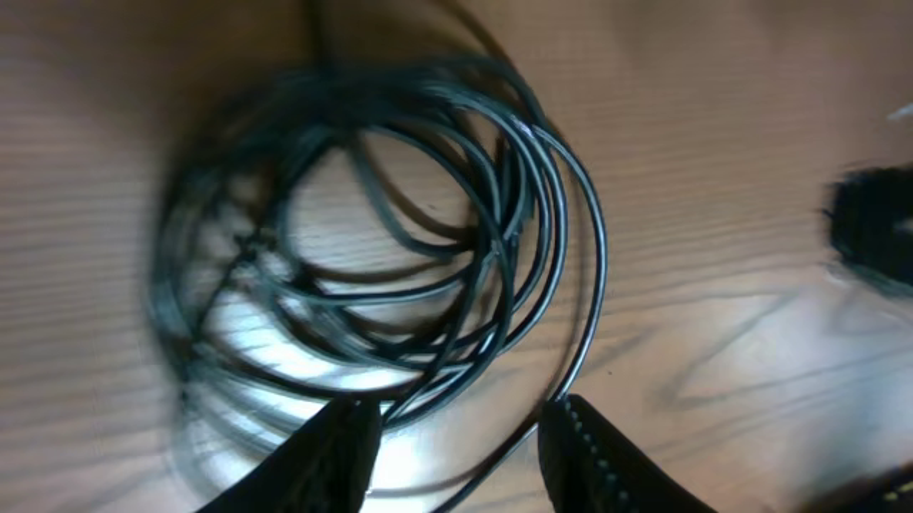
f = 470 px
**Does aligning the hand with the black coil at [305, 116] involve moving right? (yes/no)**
no

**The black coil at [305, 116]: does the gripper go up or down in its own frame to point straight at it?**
up

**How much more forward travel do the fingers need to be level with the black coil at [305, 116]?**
roughly 8.7 cm

